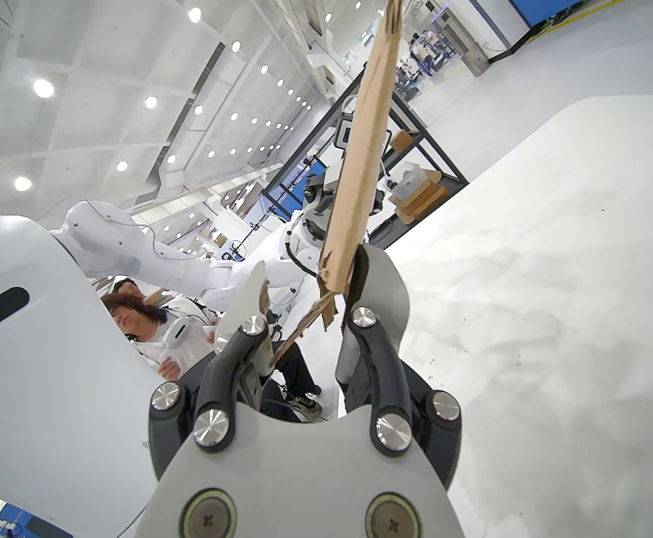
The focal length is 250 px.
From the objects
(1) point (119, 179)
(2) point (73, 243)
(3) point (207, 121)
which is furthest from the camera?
(3) point (207, 121)

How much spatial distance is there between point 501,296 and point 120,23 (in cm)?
384.8

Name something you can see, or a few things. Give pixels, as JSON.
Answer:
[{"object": "carton", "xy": [365, 152]}]

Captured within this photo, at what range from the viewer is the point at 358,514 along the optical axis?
1.82 inches

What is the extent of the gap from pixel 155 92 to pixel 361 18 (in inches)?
158.50

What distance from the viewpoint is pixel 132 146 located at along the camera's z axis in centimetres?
342.2

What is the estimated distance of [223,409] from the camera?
61mm

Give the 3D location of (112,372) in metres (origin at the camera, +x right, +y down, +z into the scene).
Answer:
(-0.258, 0.142, 0.301)

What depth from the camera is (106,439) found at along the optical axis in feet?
0.856

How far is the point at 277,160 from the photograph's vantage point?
5.654 m

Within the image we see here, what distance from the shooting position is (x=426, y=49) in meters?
3.832

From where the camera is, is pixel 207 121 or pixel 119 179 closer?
pixel 119 179

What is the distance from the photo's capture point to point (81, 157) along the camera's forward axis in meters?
2.886

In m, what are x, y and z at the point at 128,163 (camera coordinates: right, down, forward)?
(-2.799, -1.451, 3.563)

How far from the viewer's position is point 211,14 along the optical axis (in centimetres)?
296.8

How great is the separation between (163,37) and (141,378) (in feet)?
13.150

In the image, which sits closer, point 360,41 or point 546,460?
point 546,460

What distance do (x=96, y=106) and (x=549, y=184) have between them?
4.026 m
